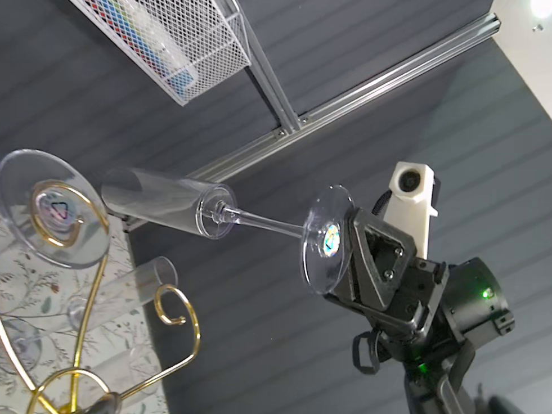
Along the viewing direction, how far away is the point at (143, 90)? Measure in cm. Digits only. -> 64.0
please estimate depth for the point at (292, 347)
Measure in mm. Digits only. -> 791
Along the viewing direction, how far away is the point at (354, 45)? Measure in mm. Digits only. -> 726
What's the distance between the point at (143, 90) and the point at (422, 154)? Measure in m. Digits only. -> 0.562
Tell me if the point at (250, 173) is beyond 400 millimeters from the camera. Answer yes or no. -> yes
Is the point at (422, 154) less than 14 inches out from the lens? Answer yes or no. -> no
